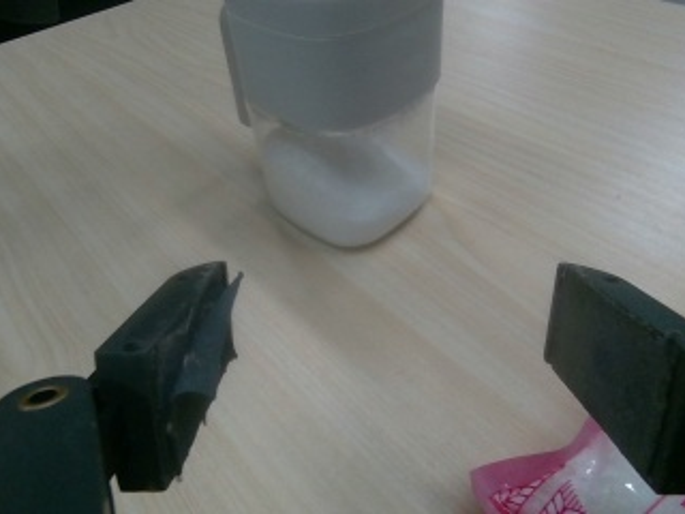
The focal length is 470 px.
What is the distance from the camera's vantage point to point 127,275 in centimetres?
22.7

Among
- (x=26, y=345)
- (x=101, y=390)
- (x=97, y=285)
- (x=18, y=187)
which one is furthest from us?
(x=18, y=187)

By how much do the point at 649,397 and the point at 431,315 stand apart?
0.437 feet

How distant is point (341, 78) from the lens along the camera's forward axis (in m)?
0.160

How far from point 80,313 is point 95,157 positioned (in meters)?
0.130

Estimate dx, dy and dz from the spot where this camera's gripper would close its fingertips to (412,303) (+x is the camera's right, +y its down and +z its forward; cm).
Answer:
(2.1, 1.3, 9.1)

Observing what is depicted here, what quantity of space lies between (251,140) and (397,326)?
0.550ft

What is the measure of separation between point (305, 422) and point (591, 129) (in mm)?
242

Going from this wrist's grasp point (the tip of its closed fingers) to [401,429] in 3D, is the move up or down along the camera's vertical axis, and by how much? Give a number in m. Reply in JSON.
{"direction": "down", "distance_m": 0.055}

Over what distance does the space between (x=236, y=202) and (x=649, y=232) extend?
21.0cm

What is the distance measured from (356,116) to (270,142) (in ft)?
0.162

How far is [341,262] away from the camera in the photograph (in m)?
0.222

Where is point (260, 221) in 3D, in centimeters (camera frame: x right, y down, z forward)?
(-4.3, -1.9, 24.6)

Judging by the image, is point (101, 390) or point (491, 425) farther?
point (491, 425)

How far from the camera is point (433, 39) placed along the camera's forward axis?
17.6 centimetres

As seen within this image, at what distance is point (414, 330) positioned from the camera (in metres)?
0.193

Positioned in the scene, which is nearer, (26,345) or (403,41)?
(403,41)

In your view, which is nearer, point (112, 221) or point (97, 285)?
point (97, 285)

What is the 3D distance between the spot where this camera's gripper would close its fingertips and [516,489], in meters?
0.077

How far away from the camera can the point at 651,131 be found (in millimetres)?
275

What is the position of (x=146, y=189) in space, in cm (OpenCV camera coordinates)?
(-11.4, -3.9, 27.2)

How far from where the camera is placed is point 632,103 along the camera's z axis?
29.6 centimetres

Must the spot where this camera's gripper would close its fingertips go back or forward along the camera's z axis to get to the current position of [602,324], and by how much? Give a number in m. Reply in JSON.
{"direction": "back", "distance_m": 0.040}

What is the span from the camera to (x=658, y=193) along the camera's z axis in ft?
0.782

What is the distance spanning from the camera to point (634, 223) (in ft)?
0.738

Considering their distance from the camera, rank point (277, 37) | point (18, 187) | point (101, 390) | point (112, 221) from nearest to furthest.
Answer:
1. point (101, 390)
2. point (277, 37)
3. point (112, 221)
4. point (18, 187)

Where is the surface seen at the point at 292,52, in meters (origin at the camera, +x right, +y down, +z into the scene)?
(-0.017, -0.069, 0.157)
